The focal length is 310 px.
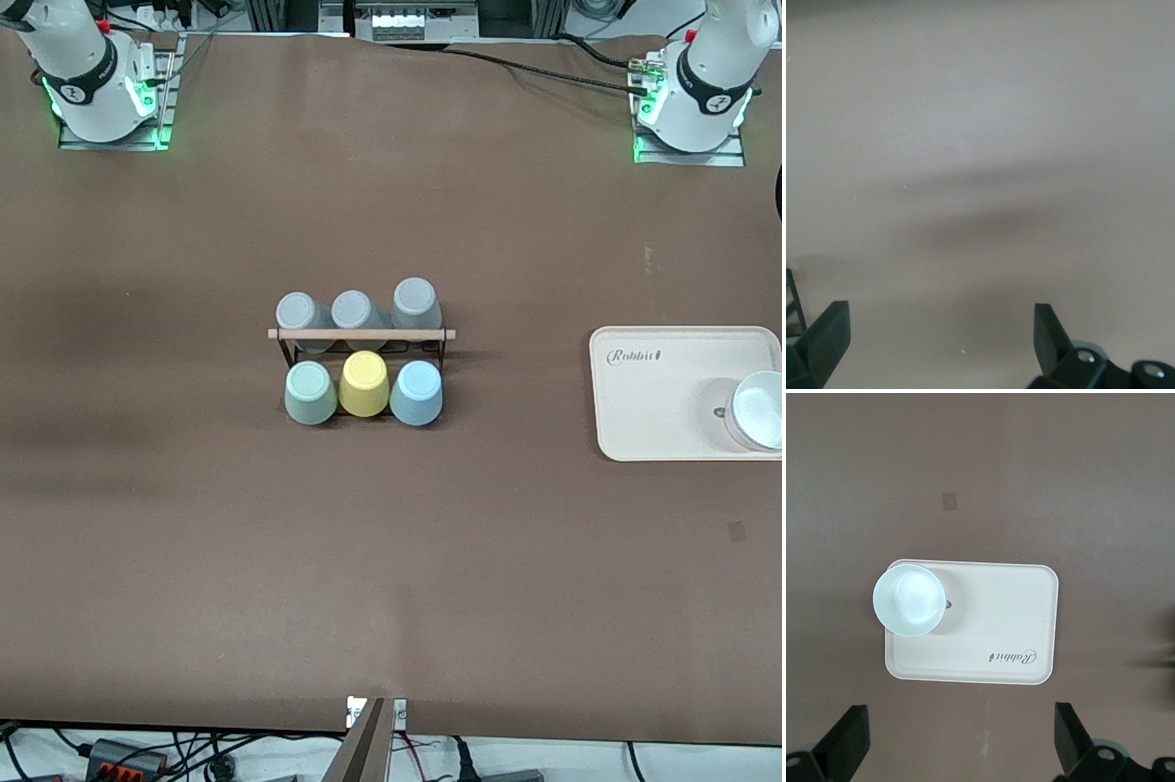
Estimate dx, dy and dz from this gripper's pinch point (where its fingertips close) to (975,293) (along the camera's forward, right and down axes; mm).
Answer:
(407, 10, 120)

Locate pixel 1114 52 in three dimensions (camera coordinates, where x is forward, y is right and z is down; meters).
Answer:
(0.512, 0.215, -0.229)

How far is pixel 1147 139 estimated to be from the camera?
0.538 meters

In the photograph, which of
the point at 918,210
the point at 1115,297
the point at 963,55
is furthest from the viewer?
the point at 1115,297

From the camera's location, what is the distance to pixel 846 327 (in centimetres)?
14.4

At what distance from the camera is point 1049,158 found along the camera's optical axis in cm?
53.6

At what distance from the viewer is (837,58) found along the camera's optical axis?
0.492 meters

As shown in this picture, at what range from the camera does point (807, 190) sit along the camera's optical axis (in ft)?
1.720

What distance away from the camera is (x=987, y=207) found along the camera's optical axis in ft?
1.787

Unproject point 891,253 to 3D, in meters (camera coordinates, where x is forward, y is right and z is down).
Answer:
(0.550, -0.158, 0.105)

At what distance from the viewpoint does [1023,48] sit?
0.504 m

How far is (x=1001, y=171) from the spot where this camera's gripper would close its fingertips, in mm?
389

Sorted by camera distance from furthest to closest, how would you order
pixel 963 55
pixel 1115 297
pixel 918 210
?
pixel 1115 297
pixel 918 210
pixel 963 55

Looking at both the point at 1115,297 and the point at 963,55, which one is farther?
the point at 1115,297

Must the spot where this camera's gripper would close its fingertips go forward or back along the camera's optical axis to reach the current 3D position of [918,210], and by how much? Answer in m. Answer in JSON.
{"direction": "forward", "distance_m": 0.377}

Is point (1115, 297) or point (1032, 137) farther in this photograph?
point (1115, 297)

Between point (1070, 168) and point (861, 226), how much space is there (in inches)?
14.76

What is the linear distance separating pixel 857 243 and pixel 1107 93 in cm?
49.5

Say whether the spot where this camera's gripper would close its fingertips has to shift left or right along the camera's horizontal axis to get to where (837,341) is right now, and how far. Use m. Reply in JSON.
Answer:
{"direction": "left", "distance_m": 0.044}

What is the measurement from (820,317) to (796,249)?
1.611 feet

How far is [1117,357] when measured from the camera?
1.983 feet

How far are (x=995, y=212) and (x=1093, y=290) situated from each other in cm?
23.3

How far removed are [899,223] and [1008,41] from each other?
1.151 ft

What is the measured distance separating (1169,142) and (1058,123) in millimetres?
192

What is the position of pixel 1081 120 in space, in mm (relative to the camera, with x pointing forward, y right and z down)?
(528, 167, -122)

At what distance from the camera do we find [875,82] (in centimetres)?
50.1

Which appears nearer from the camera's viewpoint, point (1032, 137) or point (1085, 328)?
point (1032, 137)
